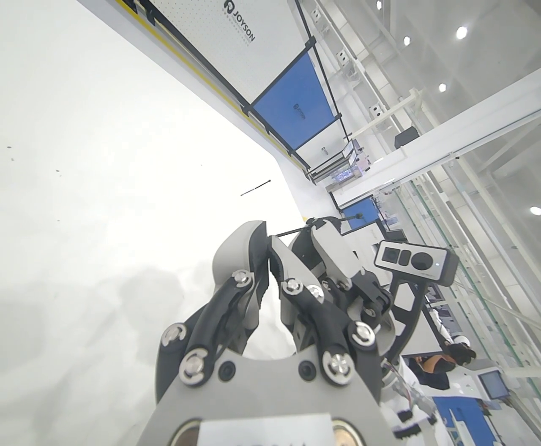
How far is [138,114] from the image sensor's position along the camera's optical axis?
26.1 cm

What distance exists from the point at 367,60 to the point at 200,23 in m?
4.310

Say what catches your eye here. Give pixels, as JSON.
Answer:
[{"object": "zip tie", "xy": [289, 232]}]

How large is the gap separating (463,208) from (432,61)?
2551mm

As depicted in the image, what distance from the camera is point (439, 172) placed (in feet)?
10.911

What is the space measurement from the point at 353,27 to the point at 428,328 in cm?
569.5

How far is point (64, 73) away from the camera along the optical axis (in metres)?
0.198

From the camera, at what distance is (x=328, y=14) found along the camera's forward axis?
3.796 metres

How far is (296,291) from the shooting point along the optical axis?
0.087 m

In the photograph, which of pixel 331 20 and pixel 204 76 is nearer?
pixel 204 76

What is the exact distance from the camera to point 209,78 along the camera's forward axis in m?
1.708

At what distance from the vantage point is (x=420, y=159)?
252.0 cm

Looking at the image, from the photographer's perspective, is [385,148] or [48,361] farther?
[385,148]

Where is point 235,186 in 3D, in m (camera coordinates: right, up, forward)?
(-0.064, 0.090, 0.400)

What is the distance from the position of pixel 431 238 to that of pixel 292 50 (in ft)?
12.708

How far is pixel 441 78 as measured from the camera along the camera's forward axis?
10.329 feet

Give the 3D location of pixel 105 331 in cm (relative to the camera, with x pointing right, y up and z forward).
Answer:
(-12.9, -8.2, 15.0)

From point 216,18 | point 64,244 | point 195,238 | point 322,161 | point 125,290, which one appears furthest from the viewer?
point 322,161
